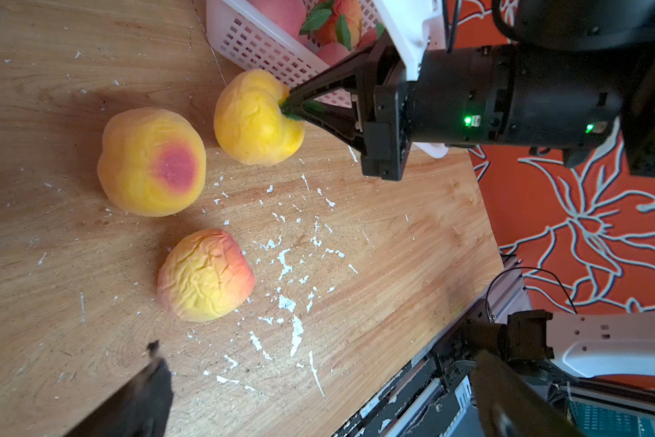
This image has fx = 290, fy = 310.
**On a mirror-reversed display of this view, which side of the leaf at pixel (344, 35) would the peach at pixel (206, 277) show up on, left or right?**
Right

**From the camera's view, if the gripper moved a little leftward, would the space between it and the peach get larger or smaller?**
Smaller

**If a scanner read this picture from top to bottom, which of the leaf or the peach would get scanned first?**
The leaf

**Working up from the photo's lower edge, would the peach be met later than the leaf?**
No

